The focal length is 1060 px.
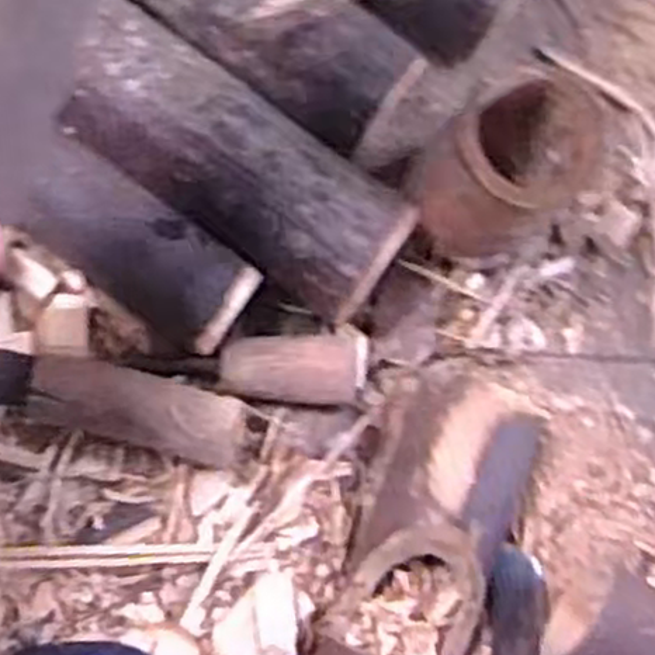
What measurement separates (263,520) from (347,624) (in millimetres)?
81

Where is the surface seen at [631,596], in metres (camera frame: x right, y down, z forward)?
(0.175, 0.157, 0.616)

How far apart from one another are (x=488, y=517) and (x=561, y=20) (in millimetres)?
349

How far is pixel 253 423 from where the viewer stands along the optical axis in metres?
0.646

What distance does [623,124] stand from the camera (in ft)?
2.472

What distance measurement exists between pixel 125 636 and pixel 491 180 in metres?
0.338

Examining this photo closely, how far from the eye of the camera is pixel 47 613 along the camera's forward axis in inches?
24.03

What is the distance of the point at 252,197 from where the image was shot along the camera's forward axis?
0.613 metres

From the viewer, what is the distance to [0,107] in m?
0.444

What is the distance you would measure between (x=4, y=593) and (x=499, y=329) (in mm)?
349

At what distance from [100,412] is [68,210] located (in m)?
0.117

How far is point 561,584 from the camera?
0.671 meters

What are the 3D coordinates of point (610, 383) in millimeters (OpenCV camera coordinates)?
(185, 38, 714)

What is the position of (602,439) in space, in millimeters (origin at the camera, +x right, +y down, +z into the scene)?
(178, 74, 703)

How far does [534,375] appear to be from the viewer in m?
0.703

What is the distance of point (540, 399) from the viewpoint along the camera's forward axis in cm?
70.0

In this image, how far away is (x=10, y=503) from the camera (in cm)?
62.2

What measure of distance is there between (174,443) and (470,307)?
21.2 cm
